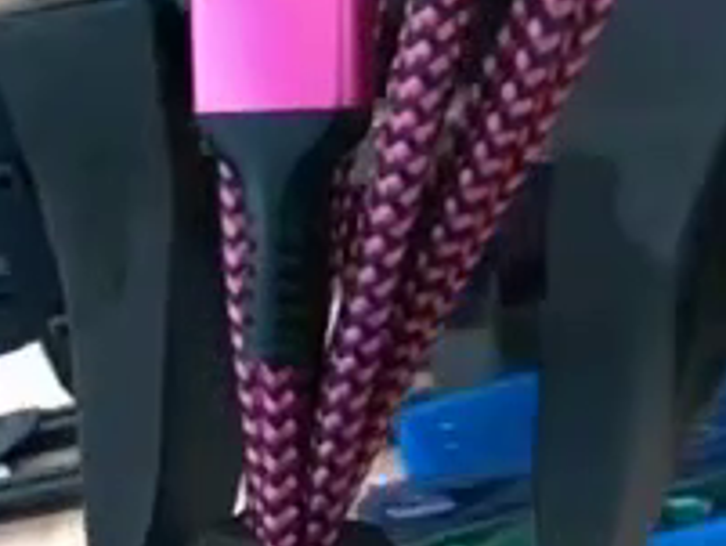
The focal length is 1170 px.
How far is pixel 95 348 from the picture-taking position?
11.8cm

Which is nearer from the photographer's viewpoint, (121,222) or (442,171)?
(442,171)

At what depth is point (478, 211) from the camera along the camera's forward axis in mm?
94

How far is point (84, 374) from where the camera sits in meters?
0.116

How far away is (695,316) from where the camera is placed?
0.379 ft

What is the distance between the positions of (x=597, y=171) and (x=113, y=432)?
0.054m

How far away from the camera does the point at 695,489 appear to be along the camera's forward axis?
1.594 feet

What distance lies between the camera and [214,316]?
0.414 feet

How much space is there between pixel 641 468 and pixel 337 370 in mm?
27

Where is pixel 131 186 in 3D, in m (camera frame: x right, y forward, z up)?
(-0.026, 0.132, 0.010)

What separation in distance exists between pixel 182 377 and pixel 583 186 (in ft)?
0.144

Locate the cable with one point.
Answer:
[420,124]

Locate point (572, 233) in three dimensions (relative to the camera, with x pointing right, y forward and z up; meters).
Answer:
(0.019, 0.117, 0.004)

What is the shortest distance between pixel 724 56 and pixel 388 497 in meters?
0.378

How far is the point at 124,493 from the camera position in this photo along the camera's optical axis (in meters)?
0.105

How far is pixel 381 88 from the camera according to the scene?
0.095 meters
